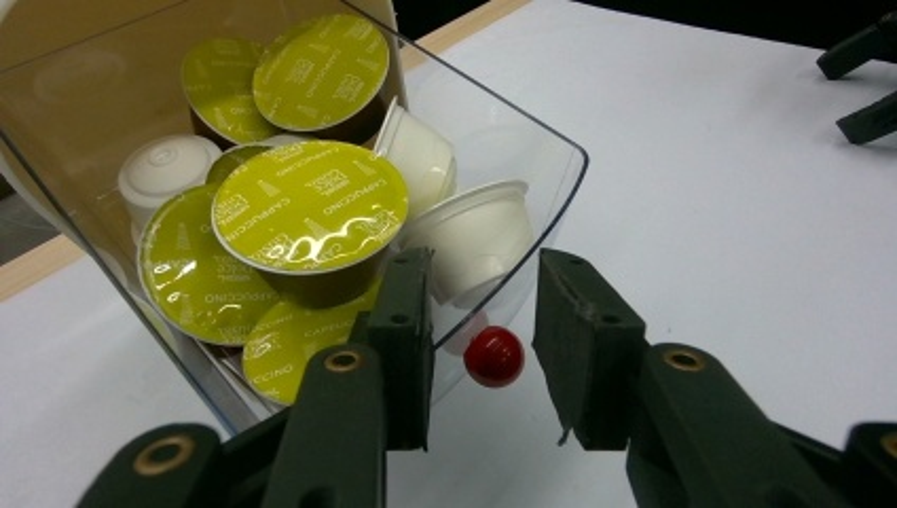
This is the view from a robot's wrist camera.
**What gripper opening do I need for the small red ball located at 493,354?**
1.3 centimetres.

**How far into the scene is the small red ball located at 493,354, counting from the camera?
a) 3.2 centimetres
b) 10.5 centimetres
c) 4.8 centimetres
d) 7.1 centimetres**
b) 10.5 centimetres

